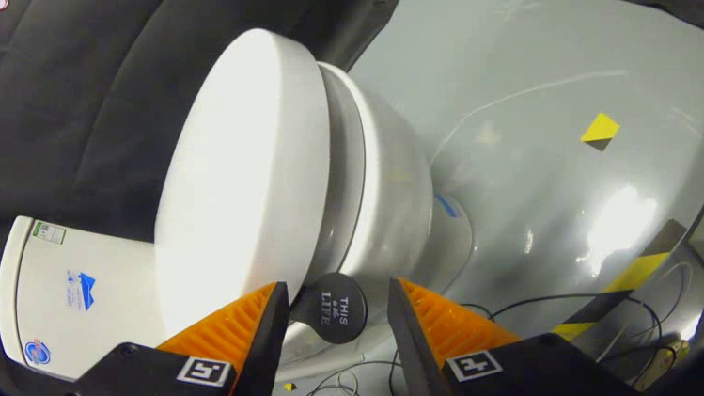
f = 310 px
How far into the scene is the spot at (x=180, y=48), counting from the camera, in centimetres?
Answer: About 57.7 cm
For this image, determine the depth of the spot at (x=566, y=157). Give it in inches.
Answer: About 12.9 in
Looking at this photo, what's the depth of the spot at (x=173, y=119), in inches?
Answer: About 27.3 in
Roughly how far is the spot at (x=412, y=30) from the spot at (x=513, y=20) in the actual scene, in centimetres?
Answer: About 26.5 cm
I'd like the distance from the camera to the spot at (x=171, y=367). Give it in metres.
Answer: About 0.066 m
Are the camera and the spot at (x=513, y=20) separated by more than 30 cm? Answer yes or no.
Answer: Yes
